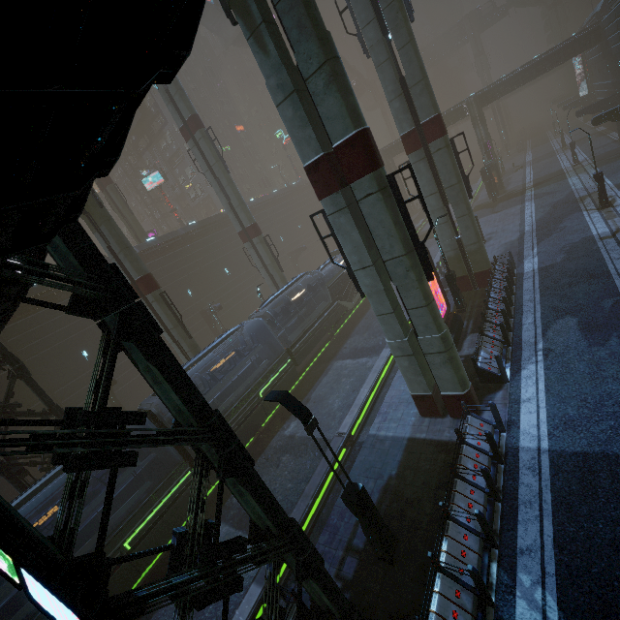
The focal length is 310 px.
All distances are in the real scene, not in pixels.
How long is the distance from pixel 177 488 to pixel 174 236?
2873 centimetres

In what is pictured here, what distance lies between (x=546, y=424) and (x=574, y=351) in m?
3.85

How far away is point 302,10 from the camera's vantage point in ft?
24.8

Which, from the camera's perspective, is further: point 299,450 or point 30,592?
point 299,450

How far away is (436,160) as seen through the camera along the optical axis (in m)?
17.0

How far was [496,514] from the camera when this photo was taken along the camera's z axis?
812cm

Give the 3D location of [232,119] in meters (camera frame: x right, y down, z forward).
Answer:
(-14.59, -36.06, 58.72)

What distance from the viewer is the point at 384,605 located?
758 cm

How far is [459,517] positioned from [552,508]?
7.40 ft

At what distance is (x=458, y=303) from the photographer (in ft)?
58.0

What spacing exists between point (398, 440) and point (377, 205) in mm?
8637

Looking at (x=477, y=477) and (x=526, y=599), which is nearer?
(x=526, y=599)

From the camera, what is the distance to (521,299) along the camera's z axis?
16219mm

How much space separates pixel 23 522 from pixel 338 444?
11540 millimetres

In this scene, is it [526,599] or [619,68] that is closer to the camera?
[526,599]

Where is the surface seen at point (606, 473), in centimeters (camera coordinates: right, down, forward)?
(749, 412, 782)

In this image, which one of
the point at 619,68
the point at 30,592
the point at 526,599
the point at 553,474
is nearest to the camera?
the point at 30,592

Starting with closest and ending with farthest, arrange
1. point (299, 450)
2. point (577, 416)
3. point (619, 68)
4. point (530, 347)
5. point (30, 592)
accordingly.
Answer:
point (30, 592) → point (577, 416) → point (530, 347) → point (299, 450) → point (619, 68)

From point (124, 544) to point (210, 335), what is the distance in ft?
83.1

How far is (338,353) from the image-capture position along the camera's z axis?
23312mm

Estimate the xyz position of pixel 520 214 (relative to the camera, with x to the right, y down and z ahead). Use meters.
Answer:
(19.05, -8.63, 28.03)

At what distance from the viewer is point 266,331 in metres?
19.6

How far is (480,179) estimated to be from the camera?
56.1 m
